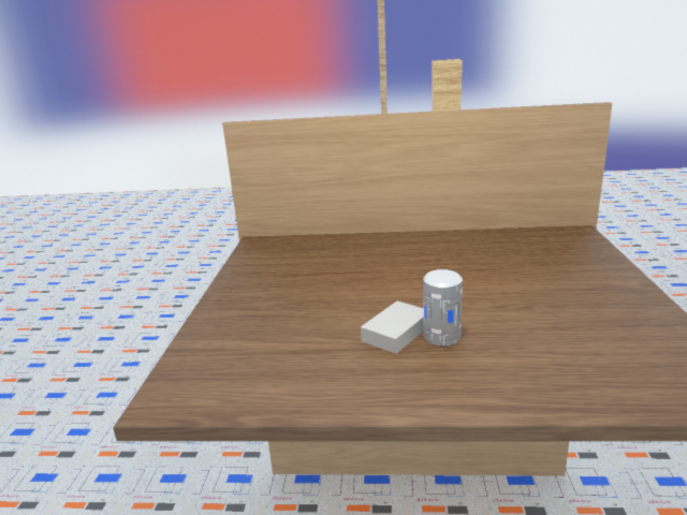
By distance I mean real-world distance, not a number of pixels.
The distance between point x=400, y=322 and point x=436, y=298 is 9.4 cm.
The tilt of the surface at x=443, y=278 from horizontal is 1°.
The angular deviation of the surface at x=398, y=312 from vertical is 90°.
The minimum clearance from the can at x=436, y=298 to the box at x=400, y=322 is 0.6 cm.
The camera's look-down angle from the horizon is 23°.
